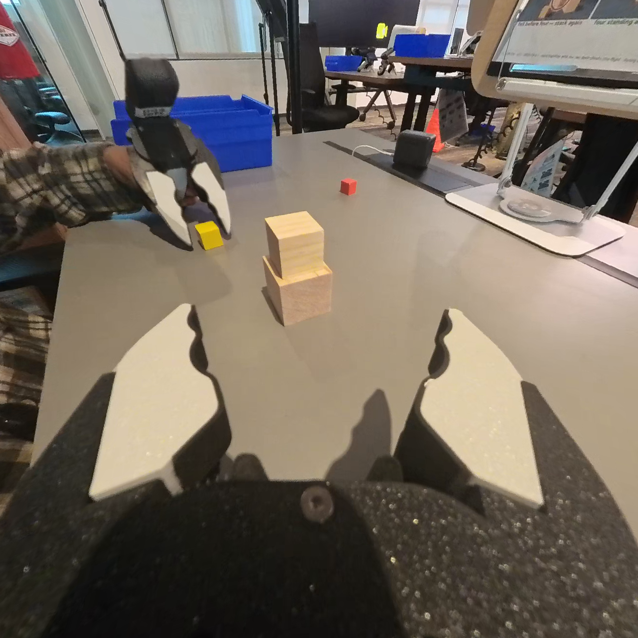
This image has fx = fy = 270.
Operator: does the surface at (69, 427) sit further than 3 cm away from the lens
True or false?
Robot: True
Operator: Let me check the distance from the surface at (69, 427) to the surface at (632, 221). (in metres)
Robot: roughly 3.292 m
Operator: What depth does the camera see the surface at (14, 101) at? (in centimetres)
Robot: 189.0 cm, roughly.
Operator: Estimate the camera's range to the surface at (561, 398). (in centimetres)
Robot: 21.2 cm from the camera.
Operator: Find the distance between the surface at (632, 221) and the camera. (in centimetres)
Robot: Estimated at 207.3 cm.
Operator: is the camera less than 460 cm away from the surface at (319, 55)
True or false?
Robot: True
